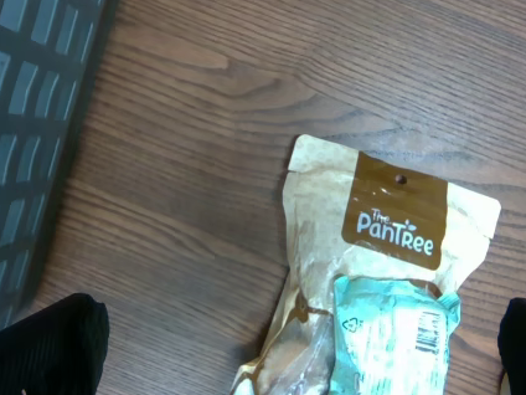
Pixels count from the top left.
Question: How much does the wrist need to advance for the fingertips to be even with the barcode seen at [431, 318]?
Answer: 4.2in more.

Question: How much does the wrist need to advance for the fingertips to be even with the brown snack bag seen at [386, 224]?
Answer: 5.8in more.

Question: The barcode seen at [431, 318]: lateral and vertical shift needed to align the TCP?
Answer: Slide 3.2in right and 4.3in down.

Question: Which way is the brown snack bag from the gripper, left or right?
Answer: My answer: right.

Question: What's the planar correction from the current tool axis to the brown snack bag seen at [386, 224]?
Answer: You'd move 2.3in right and 2.7in down.

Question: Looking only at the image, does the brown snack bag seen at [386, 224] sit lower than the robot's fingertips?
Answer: No.

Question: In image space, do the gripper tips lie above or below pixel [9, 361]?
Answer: In the picture, the gripper tips are above pixel [9, 361].

